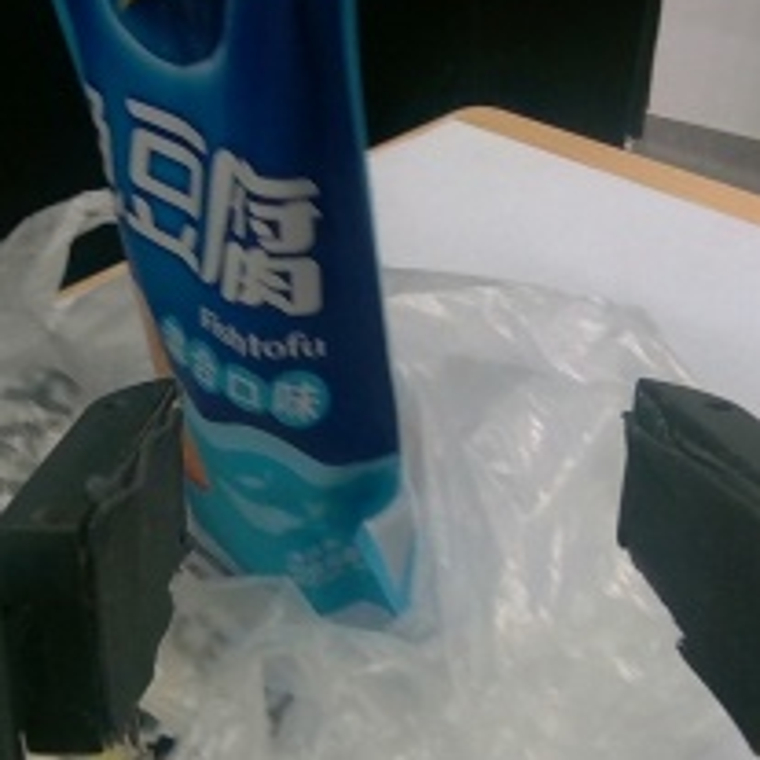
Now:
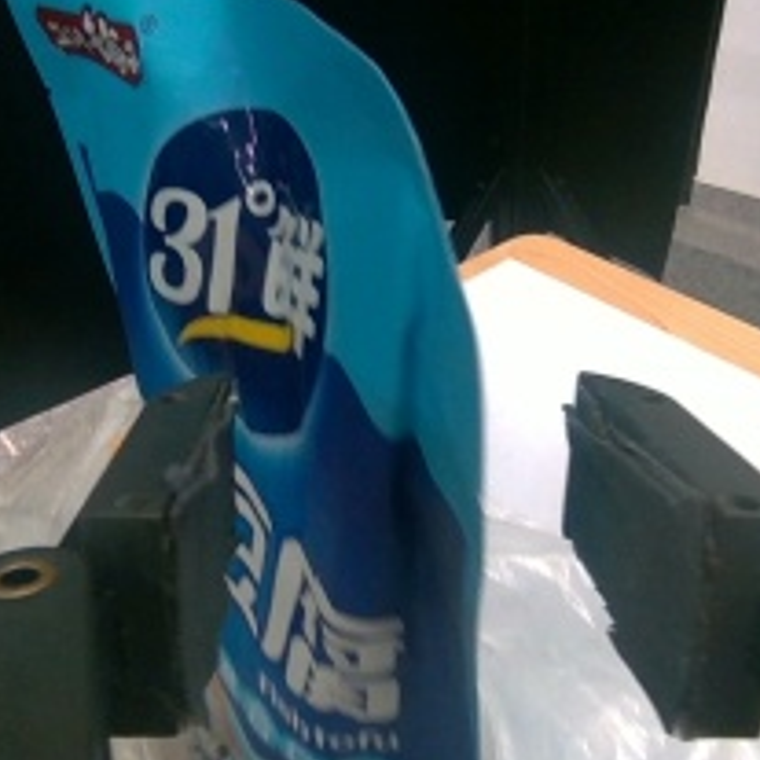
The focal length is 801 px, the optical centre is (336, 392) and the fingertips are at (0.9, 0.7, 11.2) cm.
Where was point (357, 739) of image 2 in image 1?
[288, 347]
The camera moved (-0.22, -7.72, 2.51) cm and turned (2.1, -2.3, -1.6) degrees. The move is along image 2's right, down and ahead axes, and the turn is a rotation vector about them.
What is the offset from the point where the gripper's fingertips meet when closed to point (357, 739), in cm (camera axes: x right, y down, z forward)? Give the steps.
Same point in image 1: (288, 347)
Lens distortion: small
Without the rotation = (288, 347) rotated by (-2.1, 2.3, 1.6) degrees = (321, 376)
Shift in y = 376 − 739 = -363 px
Pixels from centre = 376 − 392 = -16 px
Depth = (focal length × move down − pixels from centre × move ahead) ÷ shift = (801 × (-7.72) − (-16) × 2.51) ÷ (-363) = (-6183.72 − (-40.16)) ÷ (-363) = -6143.56 ÷ (-363) = 16.9 cm
Right of the camera = (x − centre x) × depth ÷ focal length = (357 − 336) × 16.9 ÷ 801 = 0.4 cm
Down from the camera = (y − centre y) × depth ÷ focal length = (739 − 392) × 16.9 ÷ 801 = 7.3 cm
From the fingertips = (right, down, depth) − fingertips = (0.4, 7.3, 16.9) − (0.9, 0.7, 11.2) = (-0.5, 6.6, 5.7) cm
Between the fingers? no
